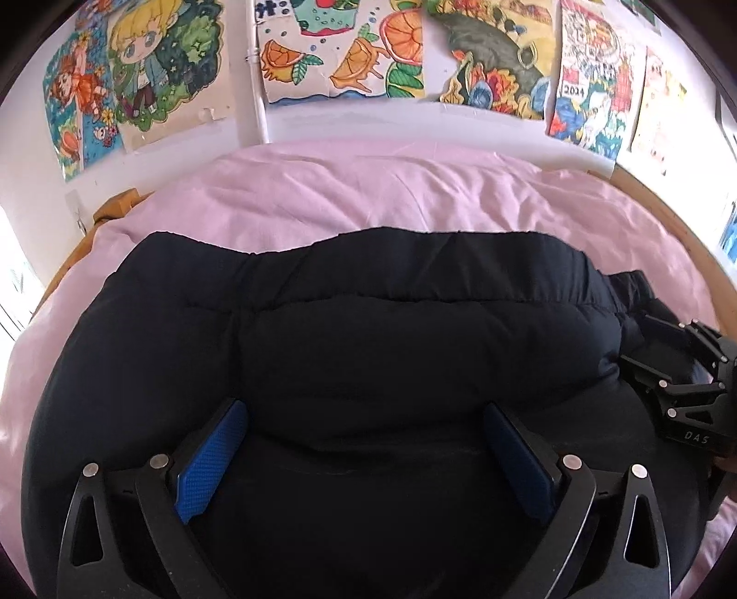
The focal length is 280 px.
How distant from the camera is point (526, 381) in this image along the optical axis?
10.3 centimetres

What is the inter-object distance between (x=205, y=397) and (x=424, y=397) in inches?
3.53

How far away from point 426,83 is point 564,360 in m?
0.477

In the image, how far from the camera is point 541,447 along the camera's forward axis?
2.79 inches

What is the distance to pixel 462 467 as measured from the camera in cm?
9.2

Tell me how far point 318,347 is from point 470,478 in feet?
0.249

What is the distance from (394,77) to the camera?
0.335 metres

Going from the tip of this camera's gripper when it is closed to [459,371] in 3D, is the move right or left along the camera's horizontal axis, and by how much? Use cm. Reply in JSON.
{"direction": "right", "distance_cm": 3.7}

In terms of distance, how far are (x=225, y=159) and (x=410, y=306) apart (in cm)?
36.3

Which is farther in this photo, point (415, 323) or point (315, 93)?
point (315, 93)

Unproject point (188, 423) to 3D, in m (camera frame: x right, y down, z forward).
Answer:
(-0.073, 0.042, 0.098)

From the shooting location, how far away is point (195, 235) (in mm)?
230

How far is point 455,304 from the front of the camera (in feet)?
0.377

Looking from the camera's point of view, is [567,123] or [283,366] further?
[567,123]

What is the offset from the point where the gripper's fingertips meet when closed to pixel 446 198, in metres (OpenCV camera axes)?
(0.095, -0.176, 0.170)

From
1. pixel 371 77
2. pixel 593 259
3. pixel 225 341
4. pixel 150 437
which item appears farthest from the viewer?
pixel 371 77

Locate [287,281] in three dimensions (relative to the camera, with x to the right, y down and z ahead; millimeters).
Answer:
(-35, -18, 128)

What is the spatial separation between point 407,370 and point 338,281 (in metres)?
0.048

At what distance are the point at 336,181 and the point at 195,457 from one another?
28.4 centimetres

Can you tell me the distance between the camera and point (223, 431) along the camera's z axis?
0.286 ft

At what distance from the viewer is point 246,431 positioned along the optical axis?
0.343ft

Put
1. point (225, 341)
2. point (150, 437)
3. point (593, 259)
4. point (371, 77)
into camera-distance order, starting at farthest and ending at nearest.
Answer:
1. point (371, 77)
2. point (593, 259)
3. point (225, 341)
4. point (150, 437)

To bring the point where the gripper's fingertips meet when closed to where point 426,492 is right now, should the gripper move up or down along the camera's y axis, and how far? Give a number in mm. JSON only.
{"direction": "down", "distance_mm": 25}

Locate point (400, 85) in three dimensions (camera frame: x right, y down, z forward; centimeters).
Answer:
(6.0, -38.2, 34.8)

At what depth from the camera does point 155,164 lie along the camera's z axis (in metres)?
0.384

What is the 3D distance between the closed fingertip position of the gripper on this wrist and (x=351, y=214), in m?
0.192

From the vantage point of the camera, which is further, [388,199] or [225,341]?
[388,199]
